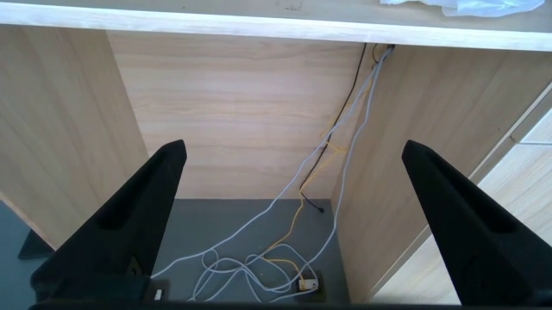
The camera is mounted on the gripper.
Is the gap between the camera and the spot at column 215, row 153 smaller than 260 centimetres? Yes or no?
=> yes
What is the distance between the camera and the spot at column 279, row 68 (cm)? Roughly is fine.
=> 83 centimetres
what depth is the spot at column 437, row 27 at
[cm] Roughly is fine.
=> 27 centimetres
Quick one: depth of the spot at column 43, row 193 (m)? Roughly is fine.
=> 0.55 metres
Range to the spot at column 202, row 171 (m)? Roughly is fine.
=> 1.13 metres
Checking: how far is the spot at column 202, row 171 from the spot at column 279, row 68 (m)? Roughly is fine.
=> 0.52 metres
